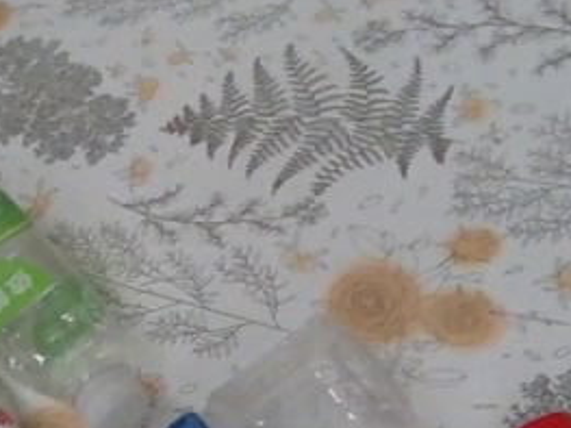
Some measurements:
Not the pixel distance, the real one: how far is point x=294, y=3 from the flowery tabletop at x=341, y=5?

2.9 centimetres

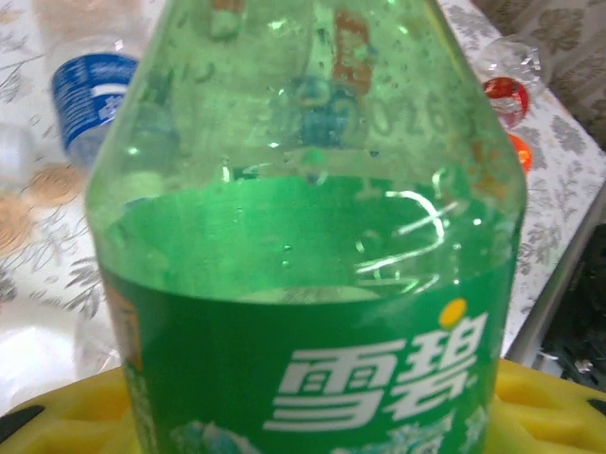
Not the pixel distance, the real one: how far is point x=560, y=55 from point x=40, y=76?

64.9 centimetres

